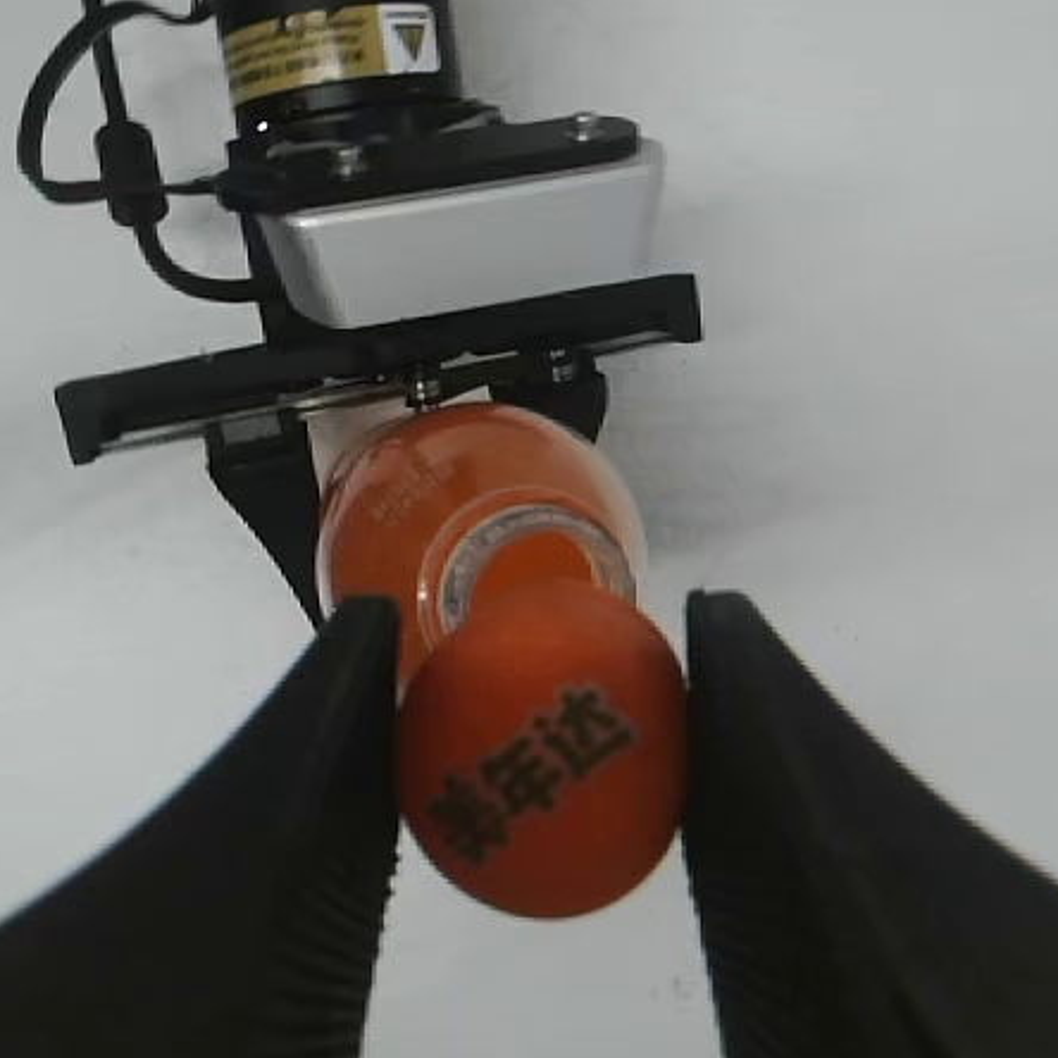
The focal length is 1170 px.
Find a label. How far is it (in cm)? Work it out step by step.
Position in the image: (306, 48)
Endpoints: (226, 65), (438, 31)
Apparent span = sqrt((438 - 226)^2 + (65 - 31)^2) = 215 px
True span ≈ 5.0 cm
Depth = focal length * true span / apparent span = 1170 * 5.0 / 215 = 27.2 cm
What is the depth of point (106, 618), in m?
0.369
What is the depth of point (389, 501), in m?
0.198
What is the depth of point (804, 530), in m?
0.414
